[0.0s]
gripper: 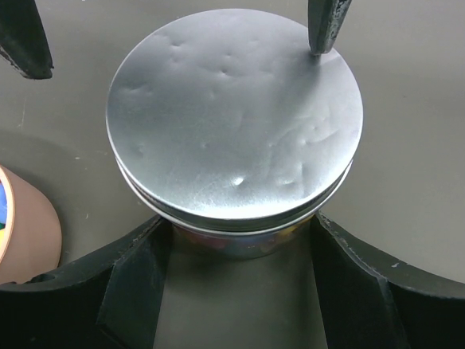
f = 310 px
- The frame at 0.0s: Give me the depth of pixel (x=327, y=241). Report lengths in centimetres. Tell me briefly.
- From where the picture was taken, pixel (x=327, y=241) is about 11.5 centimeters away.
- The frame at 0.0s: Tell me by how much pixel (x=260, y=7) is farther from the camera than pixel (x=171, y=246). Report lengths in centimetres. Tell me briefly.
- From the viewpoint, pixel (x=260, y=7) is farther than pixel (x=171, y=246) by approximately 6.6 centimeters.
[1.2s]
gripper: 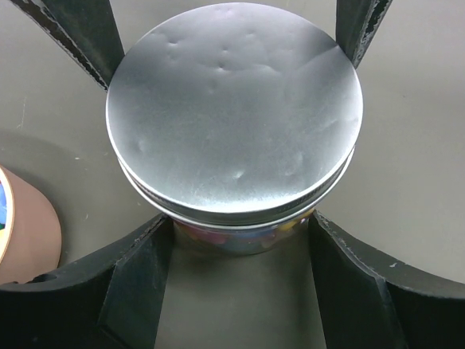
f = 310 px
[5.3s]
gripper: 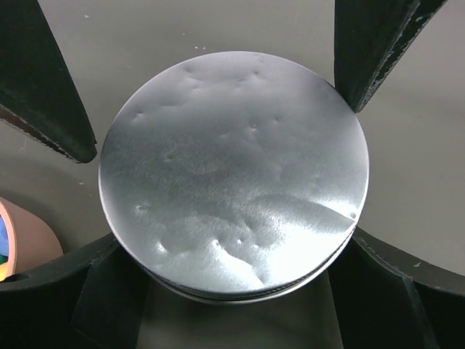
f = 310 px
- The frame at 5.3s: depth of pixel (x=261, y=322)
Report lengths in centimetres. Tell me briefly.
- Looking through the camera, pixel (x=261, y=322) is about 13.4 centimeters away.
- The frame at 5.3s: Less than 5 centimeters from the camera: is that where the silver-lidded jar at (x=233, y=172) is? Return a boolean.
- false
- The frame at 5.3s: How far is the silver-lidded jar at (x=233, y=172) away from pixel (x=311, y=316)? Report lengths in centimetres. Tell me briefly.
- The vector from the silver-lidded jar at (x=233, y=172) to pixel (x=311, y=316) has a length of 8.5 centimeters.
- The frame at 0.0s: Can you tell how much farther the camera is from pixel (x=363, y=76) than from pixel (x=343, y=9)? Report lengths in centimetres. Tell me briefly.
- Relative to pixel (x=343, y=9), pixel (x=363, y=76) is further back by 9.8 centimeters.
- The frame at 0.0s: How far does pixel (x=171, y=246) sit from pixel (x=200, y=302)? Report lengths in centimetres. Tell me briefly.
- The distance of pixel (x=200, y=302) from pixel (x=171, y=246) is about 2.9 centimeters.
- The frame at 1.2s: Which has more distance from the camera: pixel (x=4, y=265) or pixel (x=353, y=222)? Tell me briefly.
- Of pixel (x=353, y=222) and pixel (x=4, y=265), the one with the larger depth is pixel (x=353, y=222).
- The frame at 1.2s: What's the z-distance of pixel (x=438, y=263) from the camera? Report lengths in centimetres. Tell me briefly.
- Pixel (x=438, y=263) sits 14.1 centimeters from the camera.
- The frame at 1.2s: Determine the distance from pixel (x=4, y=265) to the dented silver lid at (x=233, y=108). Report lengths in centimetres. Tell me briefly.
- The 3D distance between pixel (x=4, y=265) and the dented silver lid at (x=233, y=108) comes to 9.6 centimeters.
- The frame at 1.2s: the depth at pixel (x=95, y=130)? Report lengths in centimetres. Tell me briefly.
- Looking through the camera, pixel (x=95, y=130) is about 17.5 centimeters away.
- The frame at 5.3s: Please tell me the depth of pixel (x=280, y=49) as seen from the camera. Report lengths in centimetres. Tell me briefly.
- The depth of pixel (x=280, y=49) is 19.7 centimeters.
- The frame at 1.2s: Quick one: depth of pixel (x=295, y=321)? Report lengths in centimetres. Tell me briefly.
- Pixel (x=295, y=321) sits 13.4 centimeters from the camera.
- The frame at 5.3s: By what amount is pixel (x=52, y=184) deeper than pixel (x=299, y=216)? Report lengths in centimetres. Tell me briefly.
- From the camera, pixel (x=52, y=184) is more distant than pixel (x=299, y=216) by 8.0 centimeters.
